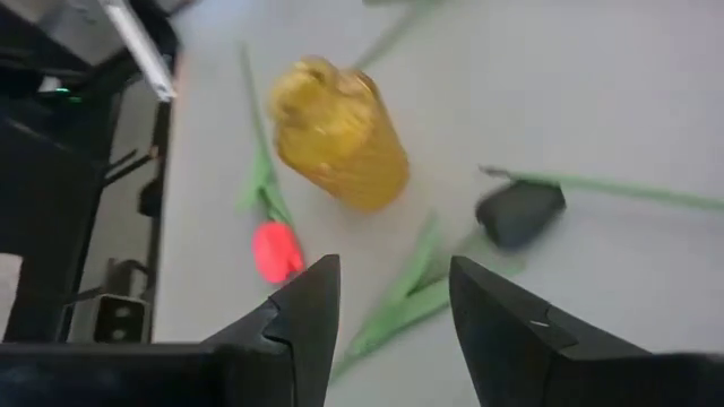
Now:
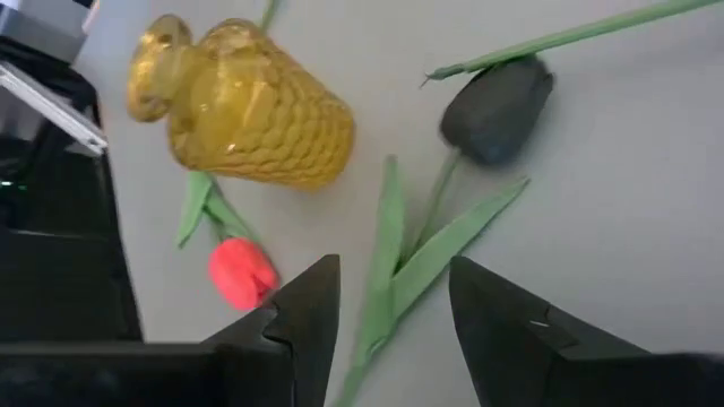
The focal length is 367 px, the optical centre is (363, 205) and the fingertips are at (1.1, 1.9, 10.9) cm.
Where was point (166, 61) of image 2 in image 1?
[309, 89]
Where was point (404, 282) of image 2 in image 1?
[414, 304]
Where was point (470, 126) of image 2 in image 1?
[498, 215]
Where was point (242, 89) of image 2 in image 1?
[351, 127]
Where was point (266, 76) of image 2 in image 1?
[370, 124]
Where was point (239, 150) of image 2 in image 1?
[330, 168]
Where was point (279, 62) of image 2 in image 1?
[380, 117]
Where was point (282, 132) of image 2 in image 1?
[363, 165]
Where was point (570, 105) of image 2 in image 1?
[570, 226]
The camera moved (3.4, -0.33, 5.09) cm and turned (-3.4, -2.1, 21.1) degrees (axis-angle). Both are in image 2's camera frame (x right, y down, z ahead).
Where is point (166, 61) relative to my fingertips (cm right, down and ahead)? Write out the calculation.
In image 1: (309, 89)
Lens distortion: small
With the camera's turn undone = (309, 89) rotated by (3.4, 2.1, -21.1) degrees = (279, 91)
Parallax in x = 279 − 166 = 113 px
Pixels from centre = 279 − 363 = -84 px
Depth = (focal length × move right − pixels from centre × move ahead) / parallax = (367 × 3.4 − (-84) × 5.09) / 113 = (1247.8 − (-427.56)) / 113 = 1675.36 / 113 = 14.8 cm
Right of the camera = (x − centre x) × depth / focal length = (166 − 363) × 14.8 / 367 = -7.9 cm
Down from the camera = (y − centre y) × depth / focal length = (61 − 205) × 14.8 / 367 = -5.8 cm
Offset = (right, down, depth) − fingertips = (-7.9, -5.8, 14.8) − (1.1, 1.9, 10.9) = (-9.0, -7.7, 3.9) cm
Between the fingers? no
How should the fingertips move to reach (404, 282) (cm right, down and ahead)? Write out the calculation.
In image 1: (414, 304)
Lens distortion: small
With the camera's turn undone = (414, 304) rotated by (3.4, 2.1, -21.1) degrees = (455, 255)
Parallax in x = 455 − 404 = 51 px
Pixels from centre = 455 − 363 = 92 px
Depth = (focal length × move right − pixels from centre × move ahead) / parallax = (367 × 3.4 − 92 × 5.09) / 51 = (1247.8 − 468.28) / 51 = 779.52 / 51 = 15.3 cm
Right of the camera = (x − centre x) × depth / focal length = (404 − 363) × 15.3 / 367 = 1.7 cm
Down from the camera = (y − centre y) × depth / focal length = (282 − 205) × 15.3 / 367 = 3.2 cm
Offset = (right, down, depth) − fingertips = (1.7, 3.2, 15.3) − (1.1, 1.9, 10.9) = (0.6, 1.3, 4.4) cm
Between the fingers? no
